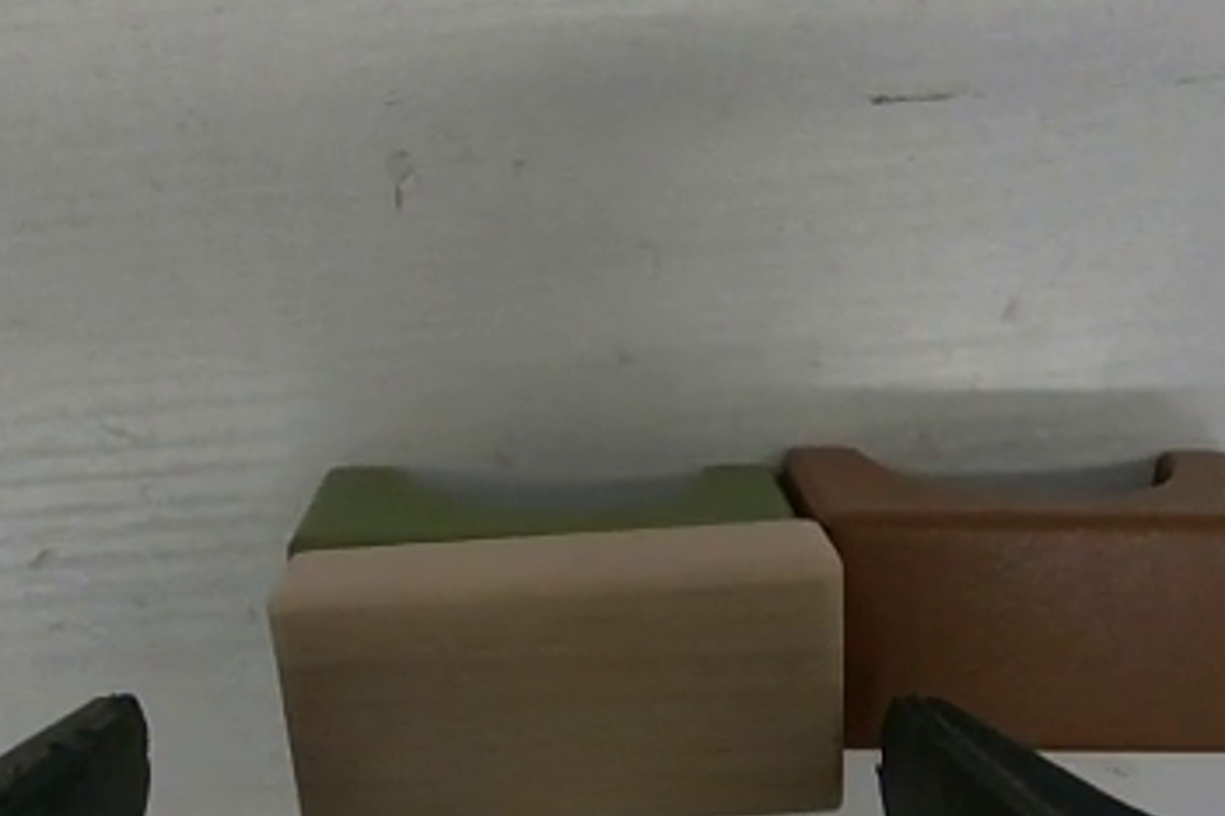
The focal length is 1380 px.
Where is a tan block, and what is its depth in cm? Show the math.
Position in the image: (589, 674)
Edges: (286, 697), (842, 664)
Size in the image = sqrt((842 - 286)**2 + (697 - 664)**2) = 557 px
Physical size ~ 5.7 cm
Distance = focal length * physical size / size in the image = 1380 * 5.7 / 557 = 14.1 cm
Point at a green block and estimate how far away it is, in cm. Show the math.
Position in the image: (362, 506)
Edges: (310, 510), (778, 481)
Size in the image = sqrt((778 - 310)**2 + (510 - 481)**2) = 469 px
Physical size ~ 5.7 cm
Distance = focal length * physical size / size in the image = 1380 * 5.7 / 469 = 16.8 cm
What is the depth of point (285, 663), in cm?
14.1
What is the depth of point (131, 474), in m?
0.18
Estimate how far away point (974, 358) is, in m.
0.17
